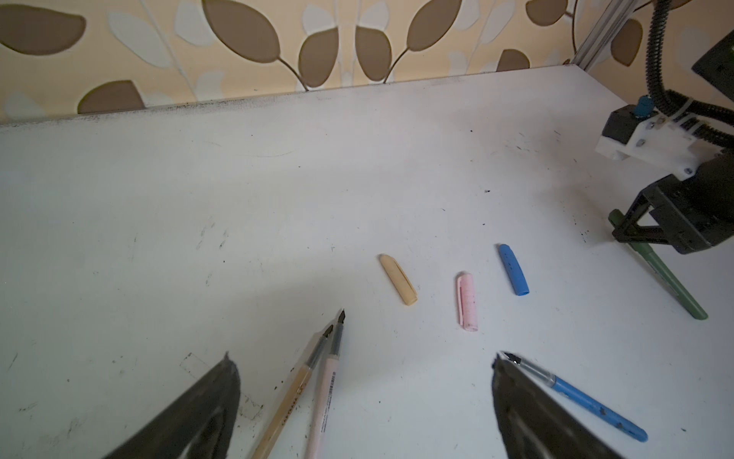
If rows were numbered upward starting from the bottom edge, which of the tan pen @ 296,388 or the pink cap @ 465,281 would be in a lower-numbered row? The tan pen
When the gripper slides sideways to push the blue pen @ 541,373, which side of the gripper trails, right or left, from the camera's view? Left
With two side-by-side cameras at this spot, which would have the smaller pixel offset between views: the tan pen @ 296,388 or the green pen @ 640,247? The green pen
For the slowest grab of the blue pen @ 541,373, should the gripper parked at the left or right edge of the picture be used? Left
For the green pen @ 640,247 and the tan pen @ 296,388 to be equally far from the camera by moving only the tan pen @ 296,388, should the tan pen @ 296,388 go away from the camera or toward the camera? Away from the camera
Which way would you flick the tan pen @ 296,388, left or right from the camera's view, to widen its gap to the pink cap @ 465,281? Left
